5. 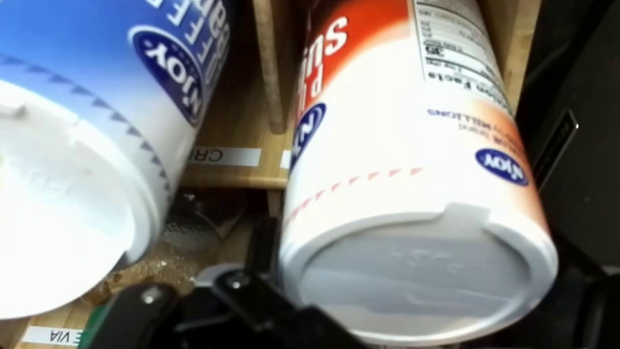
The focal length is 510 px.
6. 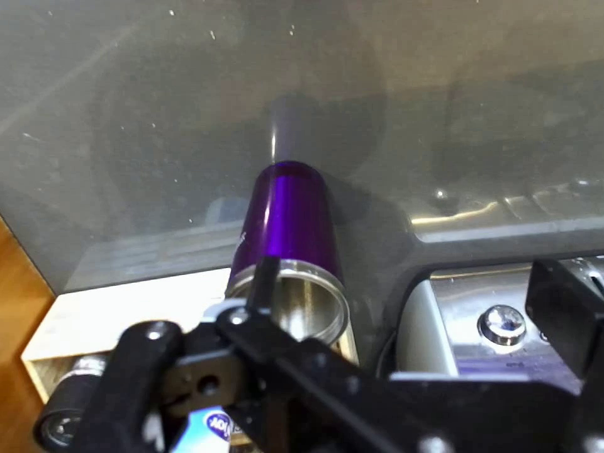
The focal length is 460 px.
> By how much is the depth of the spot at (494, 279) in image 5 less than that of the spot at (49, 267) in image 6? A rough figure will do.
14 inches.
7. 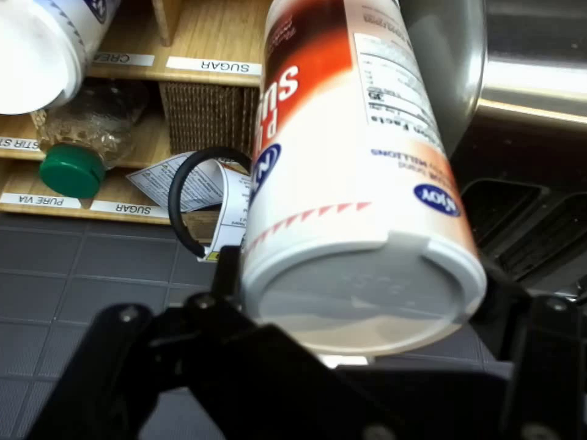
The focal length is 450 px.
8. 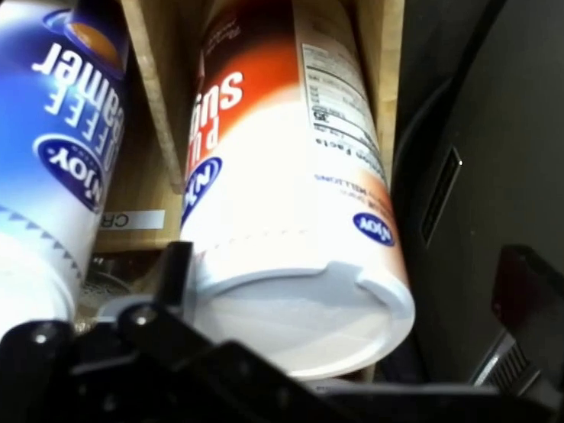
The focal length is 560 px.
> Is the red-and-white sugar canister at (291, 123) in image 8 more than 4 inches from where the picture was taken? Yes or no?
Yes.
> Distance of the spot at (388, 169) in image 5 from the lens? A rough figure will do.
5 inches.
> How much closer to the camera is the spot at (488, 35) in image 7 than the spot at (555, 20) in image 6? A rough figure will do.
5 inches.
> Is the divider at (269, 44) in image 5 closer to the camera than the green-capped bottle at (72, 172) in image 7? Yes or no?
Yes.
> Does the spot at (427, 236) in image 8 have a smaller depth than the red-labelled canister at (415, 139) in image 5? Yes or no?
No.
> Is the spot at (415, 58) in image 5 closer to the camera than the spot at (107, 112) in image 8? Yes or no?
Yes.
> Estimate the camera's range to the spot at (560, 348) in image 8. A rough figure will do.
5 inches.
